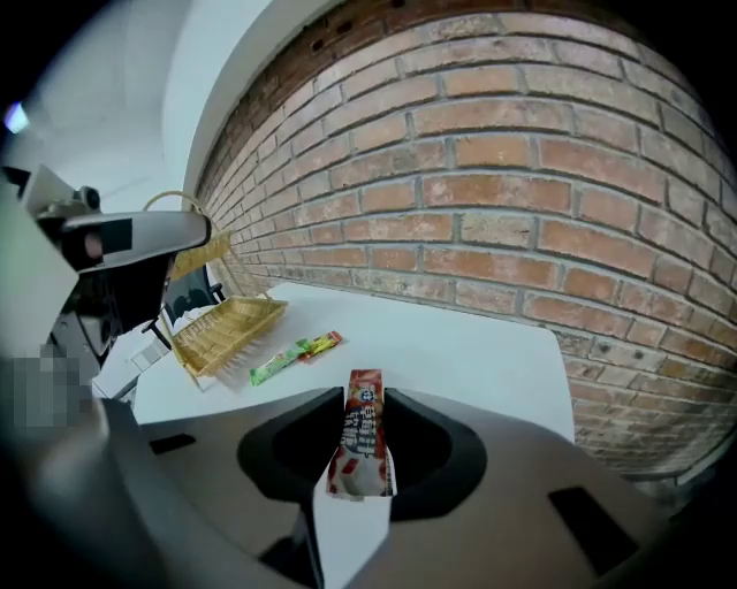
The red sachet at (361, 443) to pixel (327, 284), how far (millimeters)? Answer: They're about 464 millimetres apart.
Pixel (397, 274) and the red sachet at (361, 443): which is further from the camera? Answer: Pixel (397, 274) sits farther back.
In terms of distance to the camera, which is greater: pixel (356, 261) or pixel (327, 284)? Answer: My answer is pixel (327, 284).
